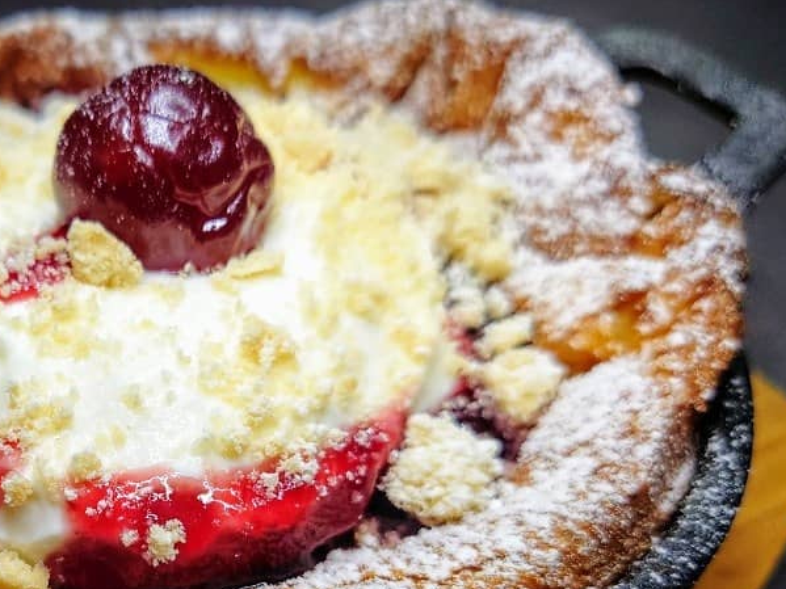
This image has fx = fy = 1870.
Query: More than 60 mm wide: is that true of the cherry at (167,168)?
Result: No
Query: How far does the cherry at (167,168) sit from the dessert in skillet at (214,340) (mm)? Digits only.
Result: 23
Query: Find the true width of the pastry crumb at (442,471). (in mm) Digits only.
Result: 14
